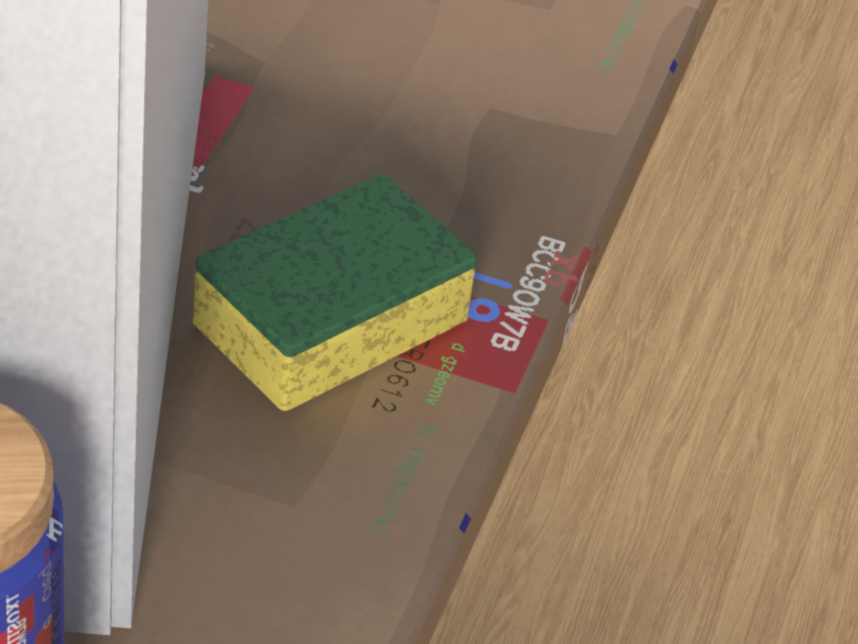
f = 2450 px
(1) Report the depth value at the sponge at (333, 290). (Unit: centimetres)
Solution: roughly 87.4 centimetres
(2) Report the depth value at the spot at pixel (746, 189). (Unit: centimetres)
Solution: roughly 244.8 centimetres
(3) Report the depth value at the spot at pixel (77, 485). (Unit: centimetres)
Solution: roughly 74.6 centimetres
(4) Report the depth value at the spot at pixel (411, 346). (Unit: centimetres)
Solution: roughly 90.2 centimetres
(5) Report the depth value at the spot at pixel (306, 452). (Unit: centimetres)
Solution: roughly 86.2 centimetres
